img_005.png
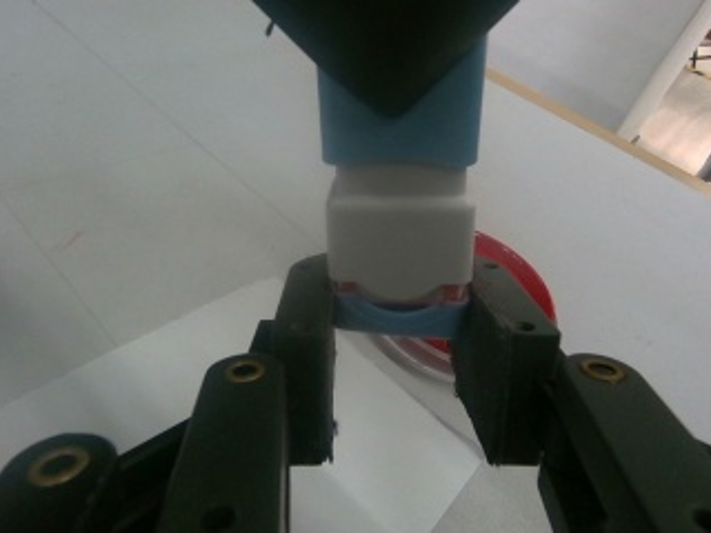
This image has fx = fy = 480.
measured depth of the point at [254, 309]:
18 cm
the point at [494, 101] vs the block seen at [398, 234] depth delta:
31 cm
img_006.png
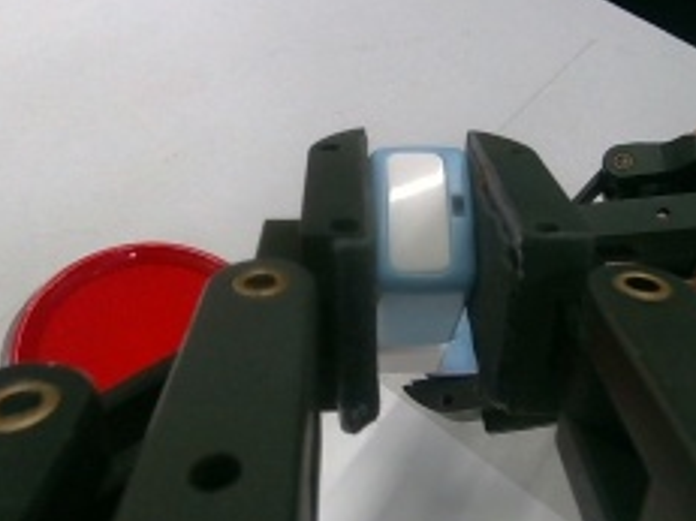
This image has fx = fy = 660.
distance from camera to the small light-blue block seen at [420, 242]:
10 cm
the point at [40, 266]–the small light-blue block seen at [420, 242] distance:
16 cm
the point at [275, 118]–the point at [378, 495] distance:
17 cm
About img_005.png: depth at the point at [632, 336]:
22 cm
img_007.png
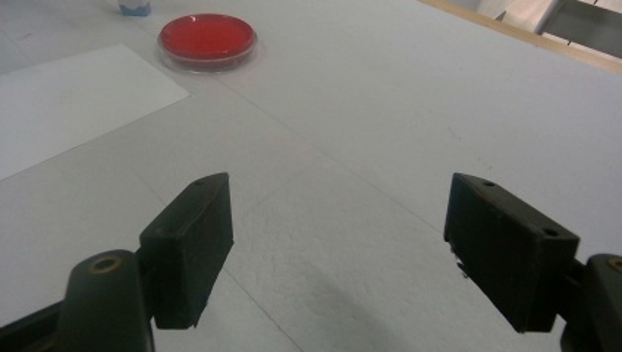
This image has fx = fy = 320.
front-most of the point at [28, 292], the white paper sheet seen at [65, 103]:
the point at [28, 292]
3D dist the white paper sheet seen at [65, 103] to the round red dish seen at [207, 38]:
11 cm
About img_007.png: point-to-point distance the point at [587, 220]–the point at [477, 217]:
16 cm
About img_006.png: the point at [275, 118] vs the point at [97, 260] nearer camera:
the point at [97, 260]
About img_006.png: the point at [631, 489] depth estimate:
7 cm
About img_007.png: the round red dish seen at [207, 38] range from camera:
26 cm
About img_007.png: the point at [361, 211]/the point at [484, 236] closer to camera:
the point at [484, 236]
